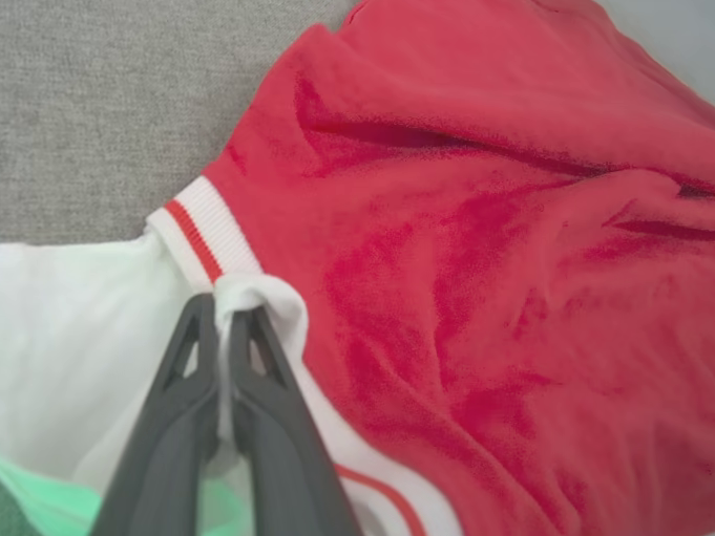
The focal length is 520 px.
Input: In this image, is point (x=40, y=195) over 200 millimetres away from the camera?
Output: nope
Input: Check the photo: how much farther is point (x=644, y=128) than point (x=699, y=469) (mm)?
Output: approximately 45 millimetres
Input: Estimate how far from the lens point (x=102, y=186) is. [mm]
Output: approximately 115 millimetres
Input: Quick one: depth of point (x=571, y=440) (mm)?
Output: approximately 144 millimetres
